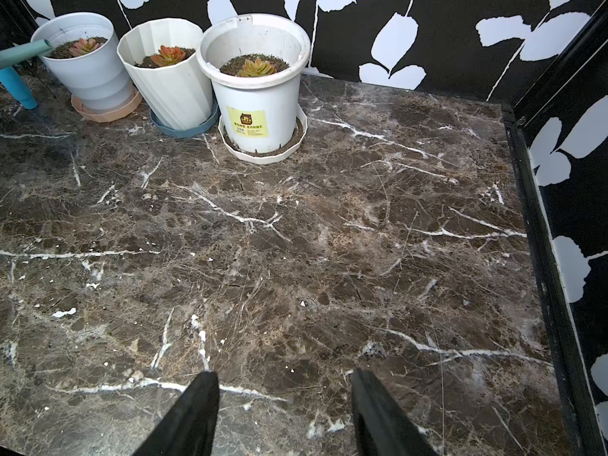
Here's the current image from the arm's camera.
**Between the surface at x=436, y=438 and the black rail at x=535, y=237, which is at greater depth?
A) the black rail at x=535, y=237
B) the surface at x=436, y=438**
A)

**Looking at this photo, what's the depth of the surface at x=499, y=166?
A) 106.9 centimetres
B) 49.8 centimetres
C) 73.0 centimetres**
B)

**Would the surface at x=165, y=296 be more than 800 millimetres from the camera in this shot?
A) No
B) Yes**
A)

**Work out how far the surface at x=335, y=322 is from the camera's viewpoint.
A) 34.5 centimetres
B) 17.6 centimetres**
A)

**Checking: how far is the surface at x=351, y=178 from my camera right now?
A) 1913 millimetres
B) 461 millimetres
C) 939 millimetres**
B)

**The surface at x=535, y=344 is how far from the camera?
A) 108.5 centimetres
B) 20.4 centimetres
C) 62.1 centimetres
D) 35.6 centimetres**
D)

